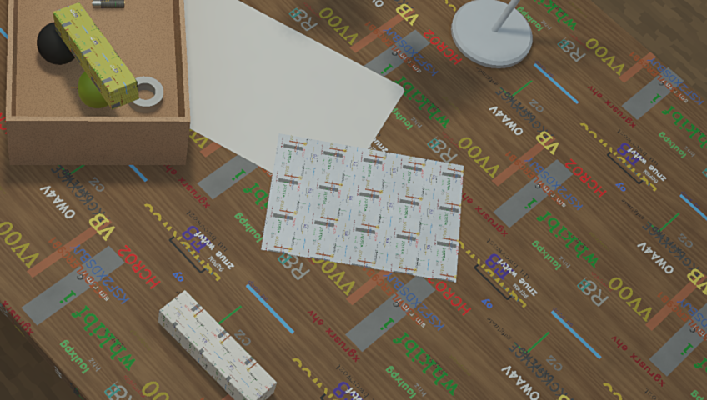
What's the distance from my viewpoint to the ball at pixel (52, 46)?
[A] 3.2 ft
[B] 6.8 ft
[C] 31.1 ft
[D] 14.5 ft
[B]
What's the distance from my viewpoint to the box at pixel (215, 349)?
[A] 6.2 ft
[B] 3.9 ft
[A]
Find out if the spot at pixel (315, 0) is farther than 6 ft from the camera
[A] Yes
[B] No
[A]
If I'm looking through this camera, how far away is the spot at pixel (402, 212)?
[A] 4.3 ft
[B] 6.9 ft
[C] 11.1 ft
[B]
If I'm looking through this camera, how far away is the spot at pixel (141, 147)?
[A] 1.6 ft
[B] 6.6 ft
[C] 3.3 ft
[B]
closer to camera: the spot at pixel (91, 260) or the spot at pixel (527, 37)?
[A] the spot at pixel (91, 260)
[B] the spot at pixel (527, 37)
[A]
